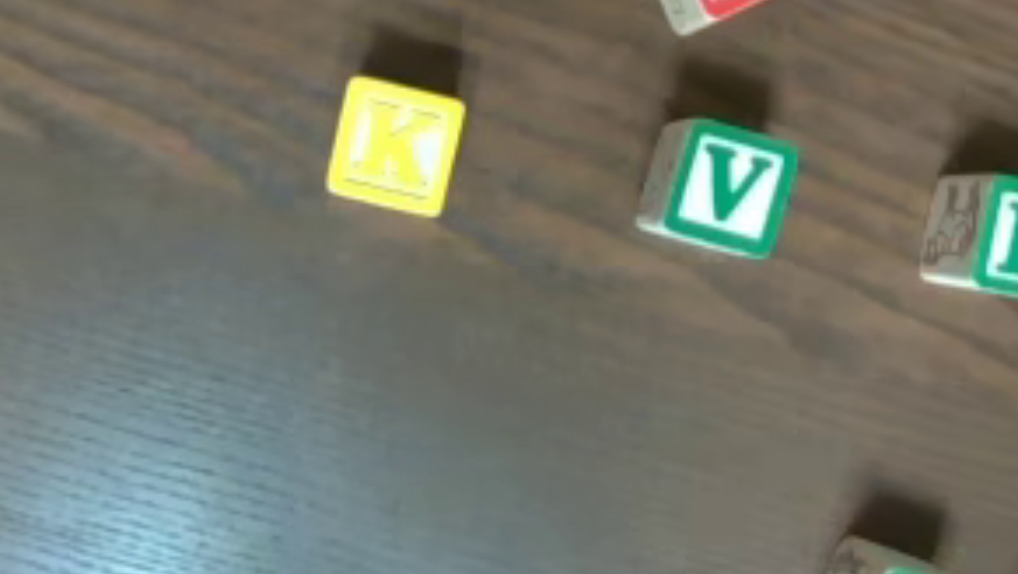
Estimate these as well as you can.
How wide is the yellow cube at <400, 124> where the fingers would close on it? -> 30 millimeters
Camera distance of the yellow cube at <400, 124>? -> 287 millimeters
